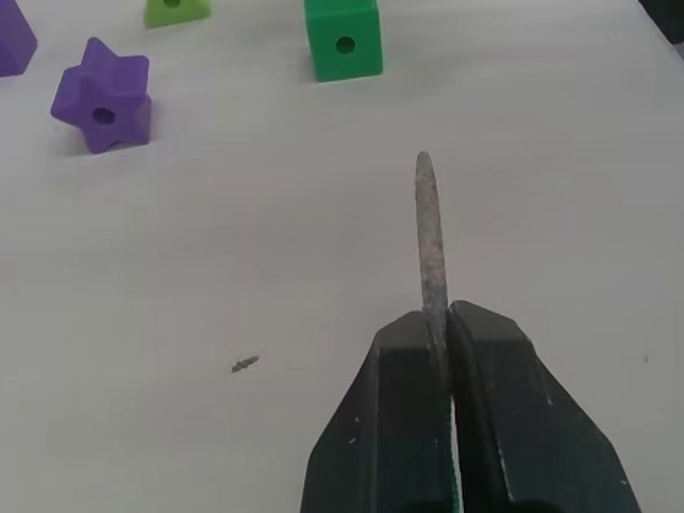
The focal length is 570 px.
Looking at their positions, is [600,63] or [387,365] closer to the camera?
[387,365]

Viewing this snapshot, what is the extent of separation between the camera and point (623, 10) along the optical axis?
253mm

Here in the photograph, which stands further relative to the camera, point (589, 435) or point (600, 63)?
point (600, 63)

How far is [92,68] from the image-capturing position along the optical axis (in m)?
0.211

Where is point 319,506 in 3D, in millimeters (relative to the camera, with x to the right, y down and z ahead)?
(-2, 27, 61)

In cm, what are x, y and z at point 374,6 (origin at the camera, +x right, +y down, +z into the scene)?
(1.3, -9.6, 22.2)

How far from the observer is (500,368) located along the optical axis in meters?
0.073

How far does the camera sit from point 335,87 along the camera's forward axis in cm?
23.7

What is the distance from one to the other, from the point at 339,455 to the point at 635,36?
243 mm

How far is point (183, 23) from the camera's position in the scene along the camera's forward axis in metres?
0.292

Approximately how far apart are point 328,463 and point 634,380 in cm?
9.9

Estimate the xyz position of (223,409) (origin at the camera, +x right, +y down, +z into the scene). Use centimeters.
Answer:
(-2.9, 3.8, 14.4)

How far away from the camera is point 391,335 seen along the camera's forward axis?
8.4cm

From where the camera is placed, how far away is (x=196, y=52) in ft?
0.885

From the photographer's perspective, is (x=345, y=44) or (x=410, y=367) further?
(x=345, y=44)

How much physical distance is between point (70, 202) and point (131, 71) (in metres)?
0.055

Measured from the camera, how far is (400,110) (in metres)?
0.220

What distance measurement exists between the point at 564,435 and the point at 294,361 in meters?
0.095

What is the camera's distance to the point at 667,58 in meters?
0.223

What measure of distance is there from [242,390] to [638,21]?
23.2 cm
